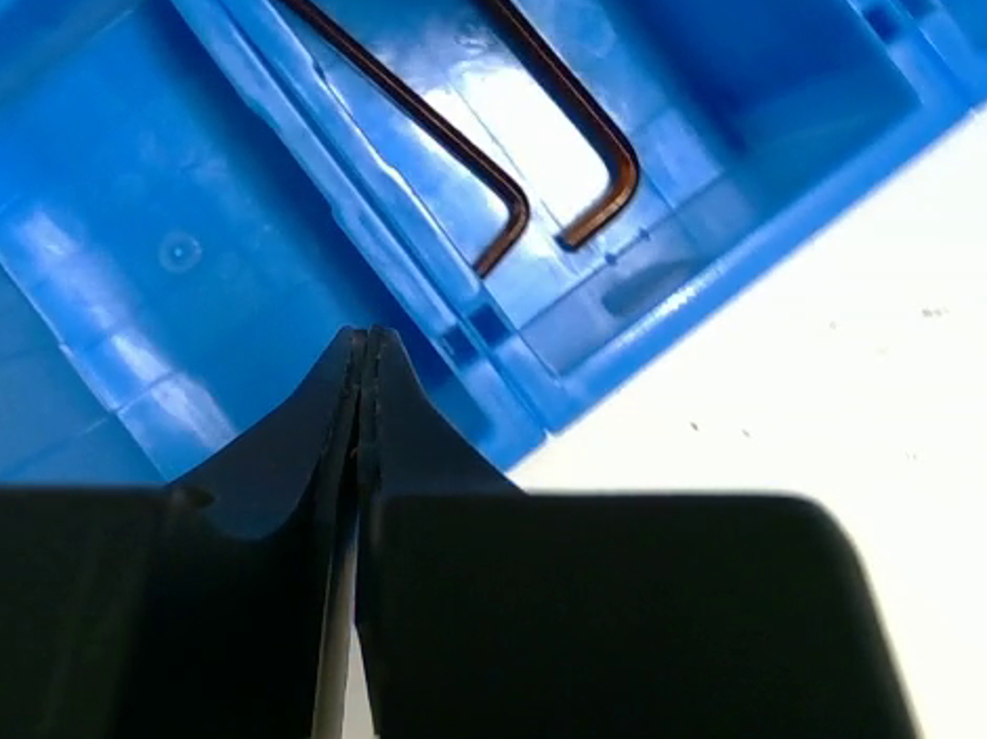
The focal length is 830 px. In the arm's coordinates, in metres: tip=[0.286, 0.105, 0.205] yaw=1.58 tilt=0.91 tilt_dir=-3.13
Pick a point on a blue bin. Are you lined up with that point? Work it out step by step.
Blue bin: at (74, 234)
Spot straight below the gripper: (391, 310)
Error right in the picture ~ -0.133 m
Error up in the picture ~ 0.031 m
Picture right, in the arm's axes = (cos(yaw), sin(yaw)) = (cos(1.58), sin(1.58)) = (-0.009, 1.000)
Picture up, in the arm's axes = (-sin(yaw), cos(yaw)) = (-1.000, -0.009)
Move = error right * picture right + error up * picture up = -0.133 * (-0.009, 1.000) + 0.031 * (-1.000, -0.009) = (-0.030, -0.133) m
Goal = tip + move = (0.286, 0.105) + (-0.030, -0.133) = (0.256, -0.028) m
Distance to move = sqrt((-0.030)**2 + (-0.133)**2) = 0.136 m
Lined up (within 0.02 m)? 0.136 >= 0.02, so no
